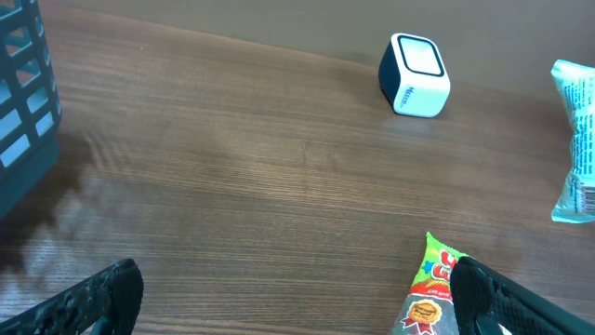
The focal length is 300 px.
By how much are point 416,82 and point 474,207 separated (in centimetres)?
20.4

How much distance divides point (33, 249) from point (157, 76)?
0.276 m

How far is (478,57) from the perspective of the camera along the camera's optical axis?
1.996 ft

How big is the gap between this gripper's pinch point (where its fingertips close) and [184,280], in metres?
0.166

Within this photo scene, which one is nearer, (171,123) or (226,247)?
(226,247)

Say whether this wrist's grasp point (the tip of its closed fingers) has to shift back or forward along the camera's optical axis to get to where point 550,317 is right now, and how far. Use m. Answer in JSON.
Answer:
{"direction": "back", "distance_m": 0.033}

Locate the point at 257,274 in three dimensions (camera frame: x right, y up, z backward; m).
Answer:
(-0.034, -0.085, -0.244)

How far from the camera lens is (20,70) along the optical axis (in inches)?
8.52

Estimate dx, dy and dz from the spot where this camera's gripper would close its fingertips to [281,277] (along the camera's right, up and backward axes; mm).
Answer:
(-13, -56, -151)

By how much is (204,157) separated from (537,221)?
0.406m

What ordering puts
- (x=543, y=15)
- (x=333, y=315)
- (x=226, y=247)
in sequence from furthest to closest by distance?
1. (x=543, y=15)
2. (x=226, y=247)
3. (x=333, y=315)

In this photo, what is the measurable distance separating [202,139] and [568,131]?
682 millimetres

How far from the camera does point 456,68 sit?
624 mm

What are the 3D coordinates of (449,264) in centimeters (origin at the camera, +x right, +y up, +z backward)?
(13.3, -8.5, -26.4)

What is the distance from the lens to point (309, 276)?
0.252 meters

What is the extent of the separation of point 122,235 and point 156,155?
3.87 inches

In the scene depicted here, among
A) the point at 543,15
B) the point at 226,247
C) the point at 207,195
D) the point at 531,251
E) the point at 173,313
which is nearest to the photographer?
the point at 173,313

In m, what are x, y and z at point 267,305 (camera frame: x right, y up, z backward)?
(-0.024, -0.104, -0.227)

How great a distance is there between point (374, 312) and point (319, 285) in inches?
1.89

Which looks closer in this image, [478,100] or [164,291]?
[164,291]

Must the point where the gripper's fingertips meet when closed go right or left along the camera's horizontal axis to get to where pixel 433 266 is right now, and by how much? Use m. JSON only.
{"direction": "right", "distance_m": 0.119}

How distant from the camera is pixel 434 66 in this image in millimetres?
478

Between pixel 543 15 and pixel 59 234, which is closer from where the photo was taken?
pixel 59 234

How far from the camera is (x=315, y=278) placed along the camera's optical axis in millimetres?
251

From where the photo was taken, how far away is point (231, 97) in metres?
0.422

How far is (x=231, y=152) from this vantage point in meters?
0.341

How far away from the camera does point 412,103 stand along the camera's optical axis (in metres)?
0.473
